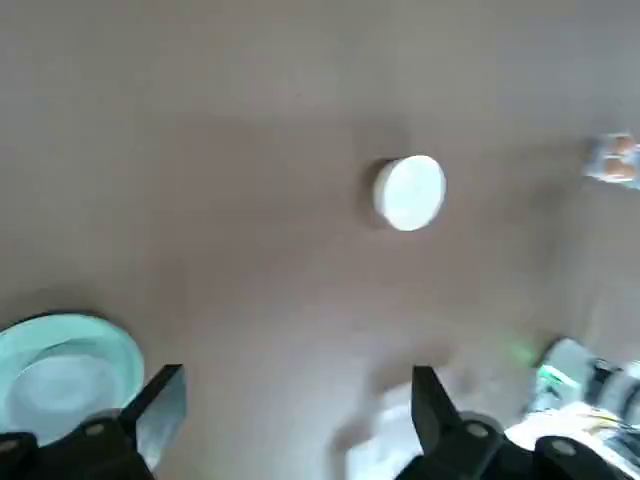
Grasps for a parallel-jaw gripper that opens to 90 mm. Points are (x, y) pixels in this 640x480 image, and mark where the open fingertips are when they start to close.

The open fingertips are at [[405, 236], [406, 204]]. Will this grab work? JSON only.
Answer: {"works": true}

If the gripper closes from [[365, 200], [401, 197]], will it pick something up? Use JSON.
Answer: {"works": true}

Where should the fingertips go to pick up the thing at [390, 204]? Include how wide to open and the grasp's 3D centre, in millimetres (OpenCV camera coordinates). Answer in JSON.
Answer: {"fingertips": [[406, 186], [417, 149]], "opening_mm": 61, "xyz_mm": [145, -125, 626]}

